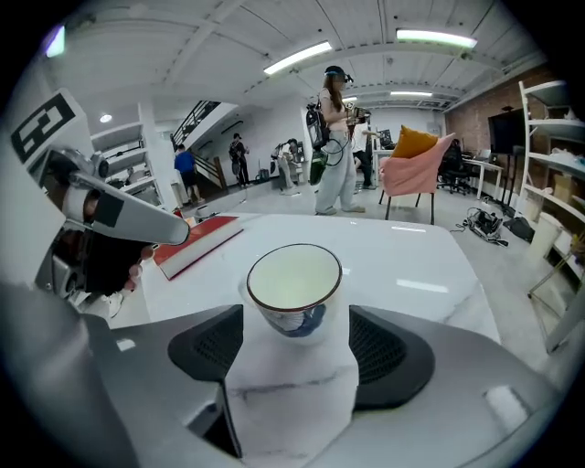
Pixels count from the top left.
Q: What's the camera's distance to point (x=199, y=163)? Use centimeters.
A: 472.0
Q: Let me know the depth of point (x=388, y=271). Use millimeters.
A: 200
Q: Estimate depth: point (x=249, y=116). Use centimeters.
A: 381.6
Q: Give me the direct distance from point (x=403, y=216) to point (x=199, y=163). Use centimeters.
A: 676.2
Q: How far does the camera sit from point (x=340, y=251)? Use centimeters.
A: 27.2
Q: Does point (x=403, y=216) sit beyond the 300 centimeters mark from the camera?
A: Nope.
